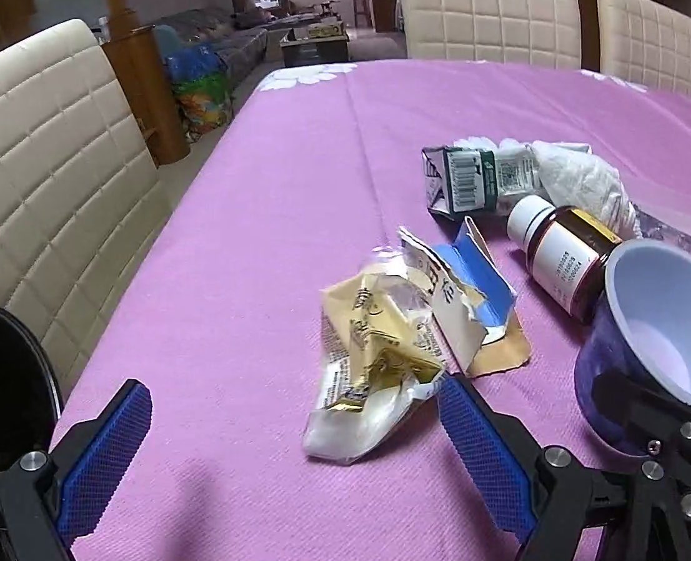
**Point to the torn blue-and-white packet.**
(467, 287)

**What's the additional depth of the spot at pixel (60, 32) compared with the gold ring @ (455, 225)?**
Not visible

**Locate a green carton with one point.**
(467, 174)

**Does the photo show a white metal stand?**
No

